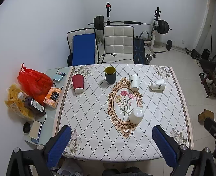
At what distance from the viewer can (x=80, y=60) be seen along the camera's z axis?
1217 mm

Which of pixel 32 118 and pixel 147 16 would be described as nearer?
pixel 32 118

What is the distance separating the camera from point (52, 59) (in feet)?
3.17

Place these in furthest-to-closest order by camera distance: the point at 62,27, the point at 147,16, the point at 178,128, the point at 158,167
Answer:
the point at 147,16
the point at 62,27
the point at 158,167
the point at 178,128

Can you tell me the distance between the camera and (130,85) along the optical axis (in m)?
0.63

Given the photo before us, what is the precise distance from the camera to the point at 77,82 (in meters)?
0.65

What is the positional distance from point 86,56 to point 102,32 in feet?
4.34

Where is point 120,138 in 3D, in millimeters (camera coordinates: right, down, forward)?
(66, 264, 475)

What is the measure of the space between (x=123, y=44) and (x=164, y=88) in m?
0.95

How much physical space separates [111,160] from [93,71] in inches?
25.05

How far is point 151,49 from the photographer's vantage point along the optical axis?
2.12 meters

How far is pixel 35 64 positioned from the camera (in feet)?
2.31

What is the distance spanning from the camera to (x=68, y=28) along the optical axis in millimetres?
1193

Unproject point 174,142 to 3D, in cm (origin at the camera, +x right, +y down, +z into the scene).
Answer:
(6.4, 5.1, 6.9)

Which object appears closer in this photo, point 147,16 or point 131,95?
point 131,95

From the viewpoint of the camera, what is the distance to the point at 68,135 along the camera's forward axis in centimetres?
10.2

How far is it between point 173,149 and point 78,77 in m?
0.67
